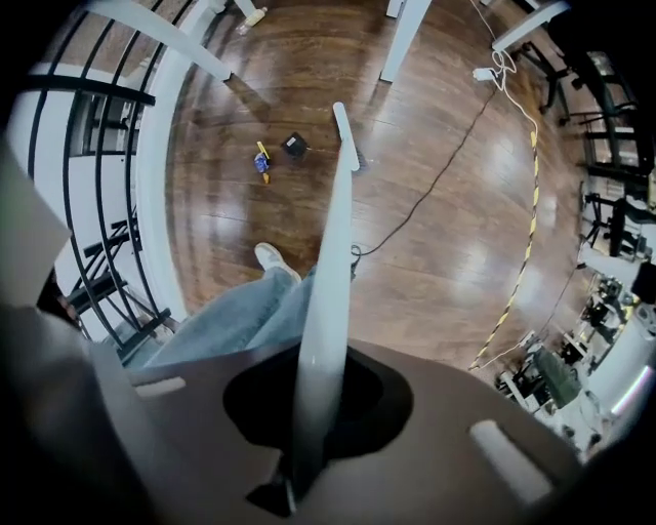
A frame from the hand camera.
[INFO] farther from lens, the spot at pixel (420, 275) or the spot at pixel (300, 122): spot at pixel (420, 275)
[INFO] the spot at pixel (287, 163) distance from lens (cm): 55.7
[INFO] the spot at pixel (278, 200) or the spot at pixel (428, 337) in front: spot at pixel (278, 200)
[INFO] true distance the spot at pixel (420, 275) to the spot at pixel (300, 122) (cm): 84.9
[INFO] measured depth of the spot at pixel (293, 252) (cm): 69.6
